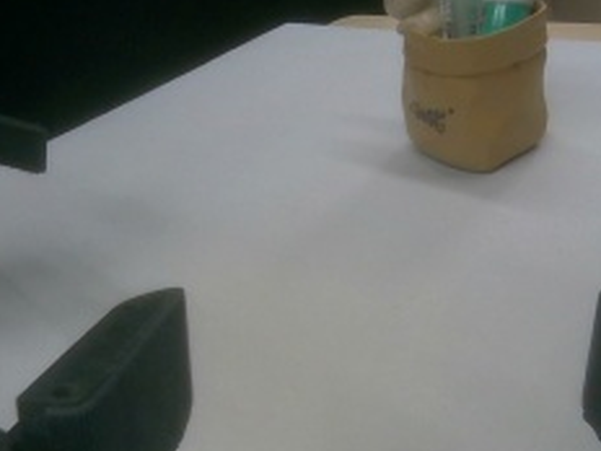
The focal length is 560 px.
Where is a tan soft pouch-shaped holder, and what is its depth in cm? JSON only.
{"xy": [472, 81], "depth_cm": 28.7}
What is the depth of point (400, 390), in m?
0.217
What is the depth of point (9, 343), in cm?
29.3
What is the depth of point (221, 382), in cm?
24.1
